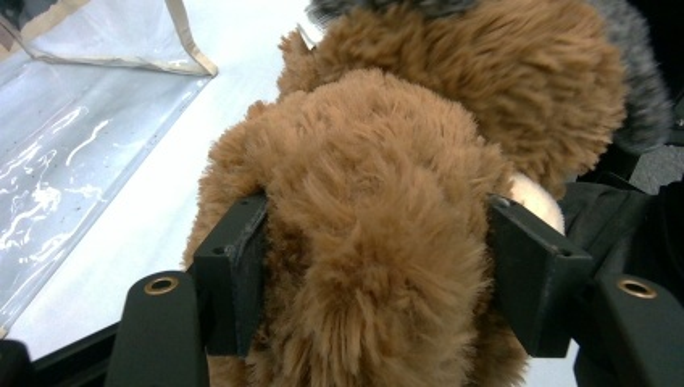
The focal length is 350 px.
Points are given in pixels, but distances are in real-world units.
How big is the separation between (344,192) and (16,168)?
301mm

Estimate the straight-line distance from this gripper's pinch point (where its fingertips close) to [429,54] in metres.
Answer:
0.063

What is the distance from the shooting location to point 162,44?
283 millimetres

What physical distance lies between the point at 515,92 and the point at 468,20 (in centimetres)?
3.2

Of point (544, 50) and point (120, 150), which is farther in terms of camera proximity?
point (120, 150)

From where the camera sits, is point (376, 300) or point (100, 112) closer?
point (376, 300)

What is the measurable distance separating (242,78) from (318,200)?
0.268 metres

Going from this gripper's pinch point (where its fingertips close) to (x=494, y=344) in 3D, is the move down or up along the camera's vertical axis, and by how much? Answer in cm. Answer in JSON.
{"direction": "down", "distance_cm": 3.0}

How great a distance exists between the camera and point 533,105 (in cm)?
11.8

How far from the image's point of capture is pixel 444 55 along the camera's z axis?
12.4cm

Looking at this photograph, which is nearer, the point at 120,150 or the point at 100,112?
the point at 120,150

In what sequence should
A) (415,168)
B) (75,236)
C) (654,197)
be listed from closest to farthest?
(415,168) → (75,236) → (654,197)

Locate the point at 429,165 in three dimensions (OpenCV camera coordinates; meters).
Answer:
(0.022, -0.007, 0.086)

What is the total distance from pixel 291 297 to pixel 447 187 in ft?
0.147

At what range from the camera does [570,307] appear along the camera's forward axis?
0.067m

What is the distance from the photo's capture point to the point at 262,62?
32.7 centimetres

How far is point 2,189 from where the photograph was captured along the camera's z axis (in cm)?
24.7

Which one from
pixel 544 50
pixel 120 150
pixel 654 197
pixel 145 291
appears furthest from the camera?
pixel 654 197

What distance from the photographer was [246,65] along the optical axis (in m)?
0.325

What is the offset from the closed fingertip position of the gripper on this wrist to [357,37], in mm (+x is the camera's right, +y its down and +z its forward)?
(-4, -67, 19)

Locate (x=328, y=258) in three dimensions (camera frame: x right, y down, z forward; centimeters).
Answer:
(-0.3, 1.4, 7.5)

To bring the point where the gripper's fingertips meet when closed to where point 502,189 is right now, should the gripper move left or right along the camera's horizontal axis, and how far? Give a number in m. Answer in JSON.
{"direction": "right", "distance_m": 0.035}

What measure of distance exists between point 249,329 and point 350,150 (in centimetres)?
4.7

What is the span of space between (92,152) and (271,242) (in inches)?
10.00

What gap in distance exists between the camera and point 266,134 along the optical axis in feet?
0.322

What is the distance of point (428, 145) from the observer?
8.9 cm

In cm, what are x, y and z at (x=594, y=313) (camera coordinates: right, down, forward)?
(4.5, 2.1, 6.1)
